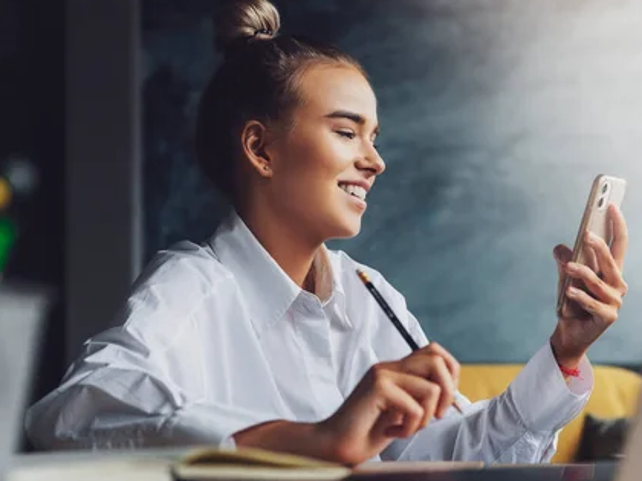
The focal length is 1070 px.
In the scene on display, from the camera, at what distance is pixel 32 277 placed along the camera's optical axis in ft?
8.58

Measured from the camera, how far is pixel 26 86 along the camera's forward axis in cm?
264

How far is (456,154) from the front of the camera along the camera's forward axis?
2709 millimetres

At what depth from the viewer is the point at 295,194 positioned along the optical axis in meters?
1.66

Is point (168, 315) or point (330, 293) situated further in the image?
point (330, 293)

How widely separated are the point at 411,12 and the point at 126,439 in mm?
1990

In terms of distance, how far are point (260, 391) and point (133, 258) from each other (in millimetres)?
1356

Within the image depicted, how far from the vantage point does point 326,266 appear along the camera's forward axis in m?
1.63

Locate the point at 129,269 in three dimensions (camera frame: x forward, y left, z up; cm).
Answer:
(264, 47, -7)

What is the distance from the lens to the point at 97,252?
8.63 ft

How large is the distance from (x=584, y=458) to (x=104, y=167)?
133 centimetres

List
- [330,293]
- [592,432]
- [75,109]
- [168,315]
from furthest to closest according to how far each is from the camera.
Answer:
[75,109], [592,432], [330,293], [168,315]

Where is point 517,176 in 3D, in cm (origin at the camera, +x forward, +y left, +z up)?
(272, -50, 16)

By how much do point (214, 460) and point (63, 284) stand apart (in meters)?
2.12

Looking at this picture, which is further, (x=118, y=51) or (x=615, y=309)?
(x=118, y=51)

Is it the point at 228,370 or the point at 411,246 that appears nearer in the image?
the point at 228,370

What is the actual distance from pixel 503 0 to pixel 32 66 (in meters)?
1.19

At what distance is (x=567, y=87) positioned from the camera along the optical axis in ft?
9.02

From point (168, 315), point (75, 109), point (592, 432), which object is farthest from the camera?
point (75, 109)

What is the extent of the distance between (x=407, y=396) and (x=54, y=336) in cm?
207

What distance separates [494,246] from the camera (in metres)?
2.70

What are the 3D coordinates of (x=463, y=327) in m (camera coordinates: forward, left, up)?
(2.67, -0.36, -0.22)

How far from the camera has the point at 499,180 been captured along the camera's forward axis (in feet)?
8.93
